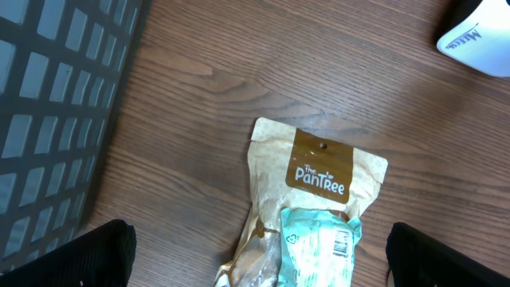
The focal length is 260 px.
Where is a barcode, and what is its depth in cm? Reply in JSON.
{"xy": [343, 235], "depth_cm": 23.8}
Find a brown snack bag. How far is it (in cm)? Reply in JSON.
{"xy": [312, 174], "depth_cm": 25.8}
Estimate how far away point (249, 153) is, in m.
0.27
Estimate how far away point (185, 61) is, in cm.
28.7
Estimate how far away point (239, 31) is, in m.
0.28
